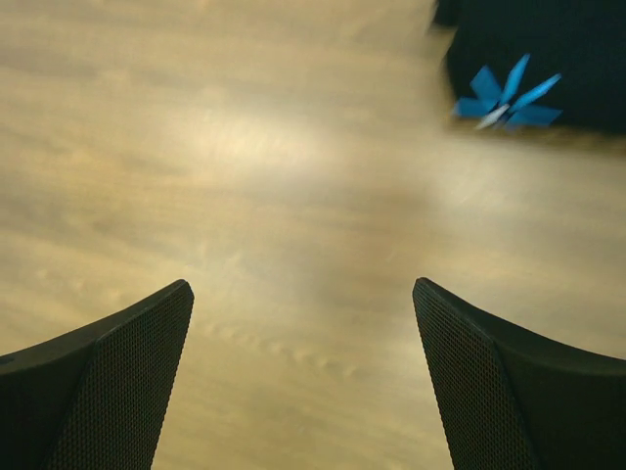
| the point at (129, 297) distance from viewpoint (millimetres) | 368 |
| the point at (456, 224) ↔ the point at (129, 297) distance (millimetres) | 302 |
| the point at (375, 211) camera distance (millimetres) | 302 |
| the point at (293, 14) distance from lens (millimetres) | 300 |
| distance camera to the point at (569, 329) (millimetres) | 277 |
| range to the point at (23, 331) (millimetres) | 409 |
